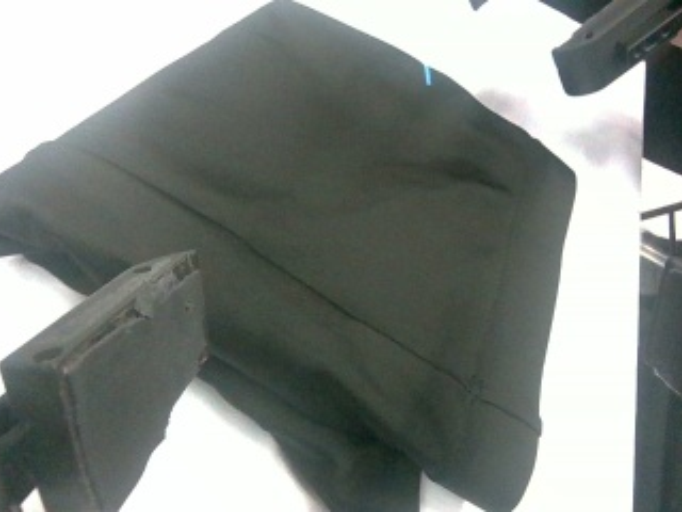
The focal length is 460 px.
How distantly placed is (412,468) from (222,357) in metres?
0.068

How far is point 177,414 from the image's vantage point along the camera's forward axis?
144 mm

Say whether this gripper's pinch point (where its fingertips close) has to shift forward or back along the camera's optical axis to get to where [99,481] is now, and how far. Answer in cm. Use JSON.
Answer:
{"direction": "back", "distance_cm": 5.5}

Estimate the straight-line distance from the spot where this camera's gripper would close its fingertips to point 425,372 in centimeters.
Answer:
4.7

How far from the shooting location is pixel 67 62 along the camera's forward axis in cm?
21.1

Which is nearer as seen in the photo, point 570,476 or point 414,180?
point 570,476

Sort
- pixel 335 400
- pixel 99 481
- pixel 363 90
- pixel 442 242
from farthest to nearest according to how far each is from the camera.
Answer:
1. pixel 363 90
2. pixel 442 242
3. pixel 335 400
4. pixel 99 481

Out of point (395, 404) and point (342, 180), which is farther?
point (342, 180)

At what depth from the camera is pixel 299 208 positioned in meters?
0.171

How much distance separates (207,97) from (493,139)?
132mm

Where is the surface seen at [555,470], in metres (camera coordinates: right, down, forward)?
(0.077, 0.077, 0.159)

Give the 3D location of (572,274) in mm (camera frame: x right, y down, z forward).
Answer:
(112, 9, 214)

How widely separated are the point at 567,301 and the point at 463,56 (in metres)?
0.180

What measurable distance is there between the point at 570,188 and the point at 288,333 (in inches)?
6.49

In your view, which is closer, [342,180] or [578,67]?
[578,67]

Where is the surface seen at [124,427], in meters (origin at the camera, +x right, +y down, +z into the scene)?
(-0.029, 0.023, 0.064)

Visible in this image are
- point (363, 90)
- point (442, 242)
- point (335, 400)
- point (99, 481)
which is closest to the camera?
point (99, 481)

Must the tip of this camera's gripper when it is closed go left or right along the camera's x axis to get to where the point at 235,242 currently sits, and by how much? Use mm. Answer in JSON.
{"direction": "left", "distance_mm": 52}

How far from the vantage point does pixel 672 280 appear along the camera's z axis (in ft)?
0.257

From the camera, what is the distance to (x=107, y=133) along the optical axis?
162 mm

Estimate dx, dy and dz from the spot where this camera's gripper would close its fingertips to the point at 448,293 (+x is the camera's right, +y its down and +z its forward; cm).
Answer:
(2.0, 0.6, 5.8)

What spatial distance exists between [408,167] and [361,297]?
0.249 feet

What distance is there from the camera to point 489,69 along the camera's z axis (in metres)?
0.297

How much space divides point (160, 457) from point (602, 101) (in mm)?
341

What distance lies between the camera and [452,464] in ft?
0.443

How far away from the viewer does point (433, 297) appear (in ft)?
0.548

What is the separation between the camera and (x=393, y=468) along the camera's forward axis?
0.463ft
